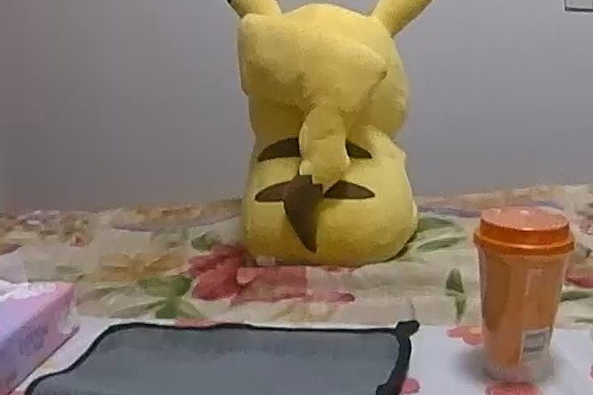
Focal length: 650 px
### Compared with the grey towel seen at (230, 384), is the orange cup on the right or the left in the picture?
Right.

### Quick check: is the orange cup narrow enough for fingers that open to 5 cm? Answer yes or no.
No.

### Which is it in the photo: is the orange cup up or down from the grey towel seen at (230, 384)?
Up.

